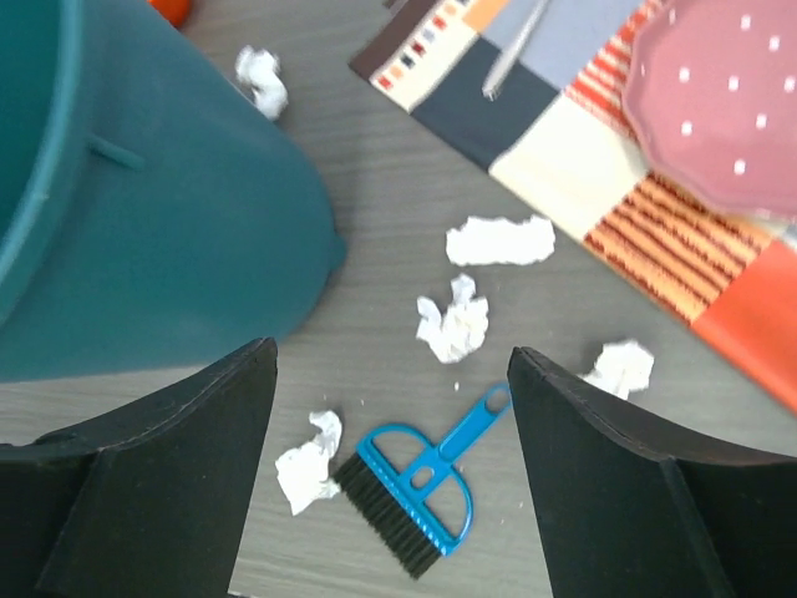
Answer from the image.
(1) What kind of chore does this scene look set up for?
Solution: Cleaning up scraps of crumpled paper
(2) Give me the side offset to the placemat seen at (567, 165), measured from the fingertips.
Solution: 129 mm right.
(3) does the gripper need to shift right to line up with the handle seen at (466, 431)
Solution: Yep.
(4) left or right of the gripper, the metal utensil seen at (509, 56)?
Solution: Right.
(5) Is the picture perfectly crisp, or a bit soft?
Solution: A bit soft, but clear enough
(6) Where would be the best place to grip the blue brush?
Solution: By its blue handle, away from the bristles
